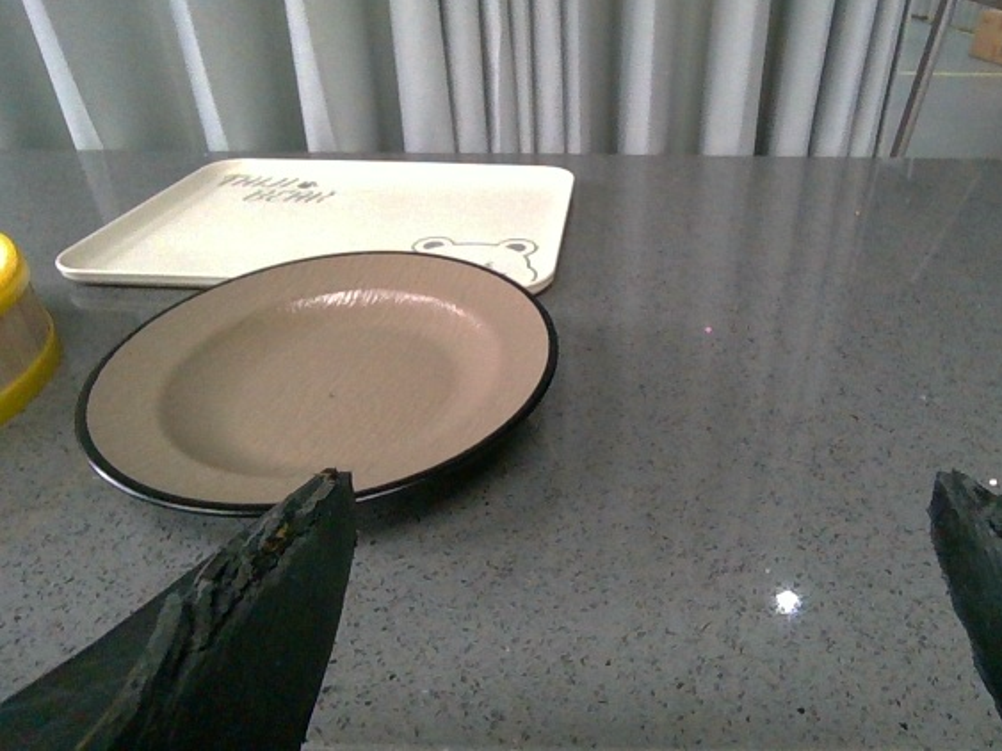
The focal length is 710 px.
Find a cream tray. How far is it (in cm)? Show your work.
Location: (323, 218)
Edges: (113, 221), (563, 228)
Size in pixels = √((563 − 113)² + (228 − 221)²) = 450 px
Real size ≈ 37.3 cm
Distance from the camera = focal length × real size ÷ size in pixels = 710 × 37.3 ÷ 450 = 58.9 cm
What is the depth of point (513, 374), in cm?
35.2
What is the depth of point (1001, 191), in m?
0.709
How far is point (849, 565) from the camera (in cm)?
29.4
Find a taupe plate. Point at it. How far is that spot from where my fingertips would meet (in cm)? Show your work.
Where the fingertips would meet: pixel (625, 491), depth ≈ 10.0 cm
Taupe plate: pixel (305, 367), depth ≈ 38.9 cm
Ahead = object depth − fingertip depth = 38.9 − 10.0 = 28.9 cm
Right of the fingertips ≈ -15.4 cm
Down from the fingertips ≈ -0.3 cm
Straight-line distance = √(ahead² + right² + down²) = √(28.9² + (-15.4)² + (-0.3)²) = 32.7 cm
